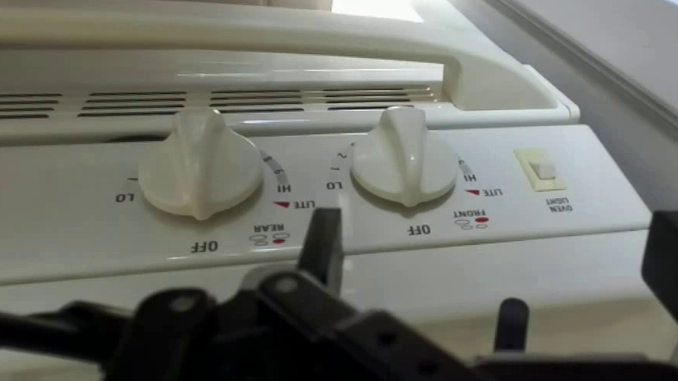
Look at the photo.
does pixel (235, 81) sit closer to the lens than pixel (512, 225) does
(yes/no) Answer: No.
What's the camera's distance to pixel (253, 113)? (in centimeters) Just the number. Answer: 31
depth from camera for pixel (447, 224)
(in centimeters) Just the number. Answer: 25
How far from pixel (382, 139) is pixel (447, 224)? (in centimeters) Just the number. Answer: 5
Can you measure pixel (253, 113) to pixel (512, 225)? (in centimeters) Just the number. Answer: 15
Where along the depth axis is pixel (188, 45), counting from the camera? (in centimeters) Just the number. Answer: 28
